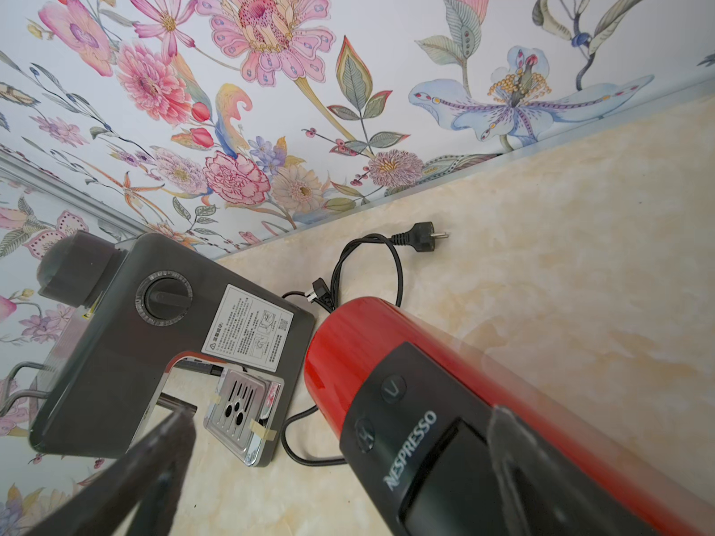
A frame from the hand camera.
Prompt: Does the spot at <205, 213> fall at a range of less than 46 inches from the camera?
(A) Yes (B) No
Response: (A) Yes

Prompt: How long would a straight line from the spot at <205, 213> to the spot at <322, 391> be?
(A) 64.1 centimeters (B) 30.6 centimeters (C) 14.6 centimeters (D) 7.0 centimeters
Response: (A) 64.1 centimeters

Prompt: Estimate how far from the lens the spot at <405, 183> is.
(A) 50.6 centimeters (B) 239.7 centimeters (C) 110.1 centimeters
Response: (A) 50.6 centimeters

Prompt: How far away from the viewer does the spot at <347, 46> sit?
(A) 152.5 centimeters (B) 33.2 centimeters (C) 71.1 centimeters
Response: (B) 33.2 centimeters

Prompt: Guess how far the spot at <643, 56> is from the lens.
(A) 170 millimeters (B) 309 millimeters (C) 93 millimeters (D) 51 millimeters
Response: (B) 309 millimeters

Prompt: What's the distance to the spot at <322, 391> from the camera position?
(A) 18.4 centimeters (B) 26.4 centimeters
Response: (A) 18.4 centimeters

